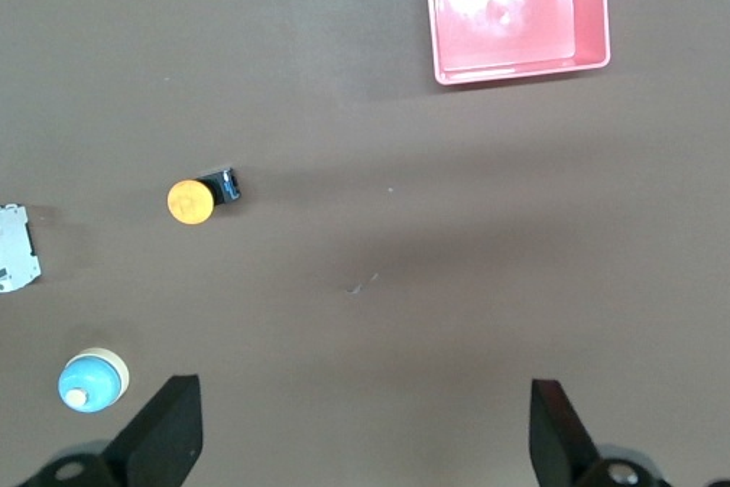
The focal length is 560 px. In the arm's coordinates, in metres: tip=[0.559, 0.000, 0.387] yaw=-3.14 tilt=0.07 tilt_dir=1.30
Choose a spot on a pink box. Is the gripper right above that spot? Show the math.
Pink box: pixel (518, 3)
Going straight down, the gripper lands at: (400, 179)
Offset right in the picture: about 0.111 m
Offset up in the picture: about 0.164 m
Picture right, in the arm's axes = (cos(yaw), sin(yaw)) = (cos(-3.14), sin(-3.14)) = (-1.000, -0.002)
Picture up, in the arm's axes = (-sin(yaw), cos(yaw)) = (0.002, -1.000)
Move = offset right * picture right + offset up * picture up = 0.111 * (-1.000, -0.002) + 0.164 * (0.002, -1.000) = (-0.111, -0.164) m
Target = tip + move = (0.559, 0.000) + (-0.111, -0.164) = (0.448, -0.164) m
Length of the move = sqrt((-0.111)^2 + (-0.164)^2) = 0.198 m
Lined up (within 0.02 m)? 0.198 >= 0.02, so no
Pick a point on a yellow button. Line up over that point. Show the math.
Yellow button: pixel (191, 203)
Going straight down, the gripper lands at: (400, 179)
Offset right in the picture: about -0.177 m
Offset up in the picture: about -0.006 m
Picture right, in the arm's axes = (cos(yaw), sin(yaw)) = (cos(-3.14), sin(-3.14)) = (-1.000, -0.002)
Picture up, in the arm's axes = (-sin(yaw), cos(yaw)) = (0.002, -1.000)
Move = offset right * picture right + offset up * picture up = -0.177 * (-1.000, -0.002) + (-0.006) * (0.002, -1.000) = (0.177, 0.006) m
Target = tip + move = (0.559, 0.000) + (0.177, 0.006) = (0.736, 0.006) m
Length of the move = sqrt(0.177^2 + 0.006^2) = 0.177 m
Lined up before moving (within 0.02 m)? 0.177 >= 0.02, so no
